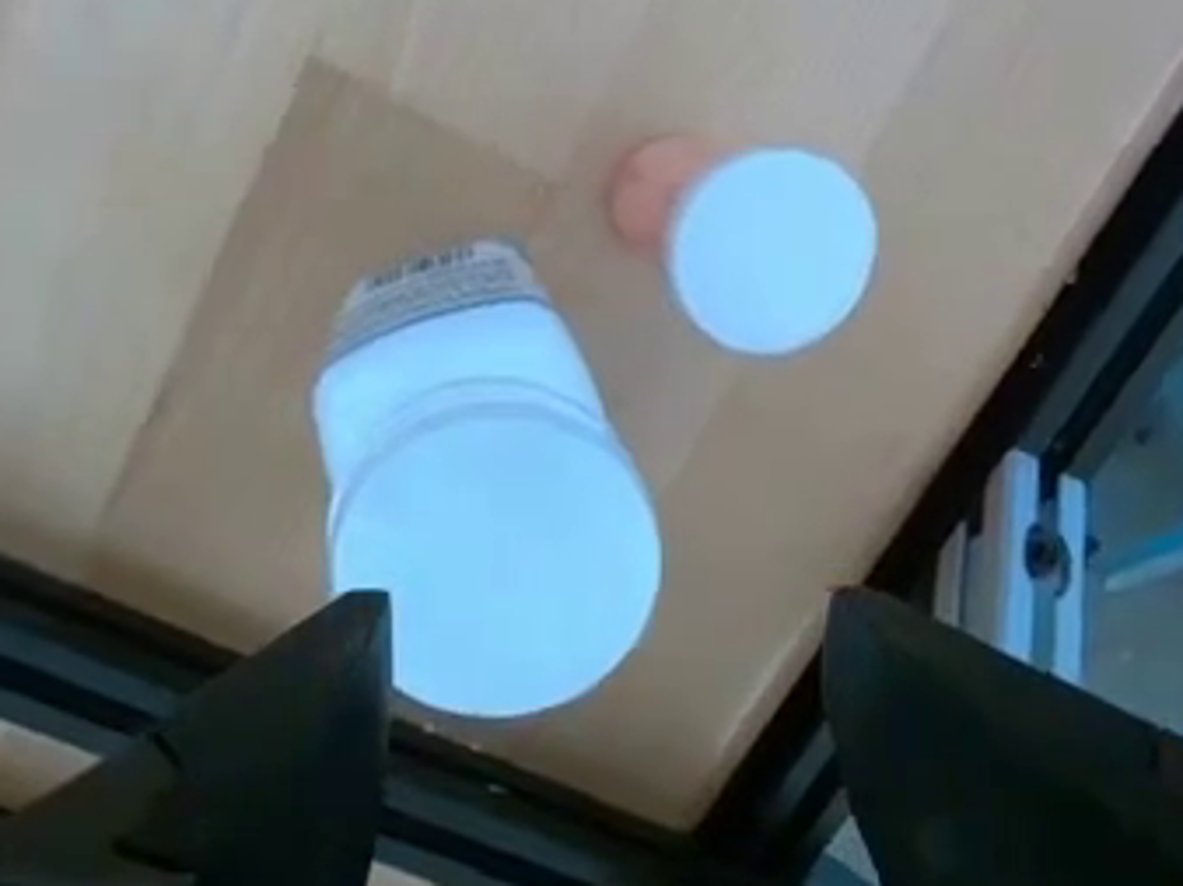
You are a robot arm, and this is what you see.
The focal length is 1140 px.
For someone standing behind the camera and looking the same way, is the white cap at [771, 239] to their right or left?
1) left
2) right
2)
Knock the white cap at [771, 239] into the white bottle at [491, 495]: which way does the white bottle at [491, 495] go on camera, right or left?
1) right
2) left
2)
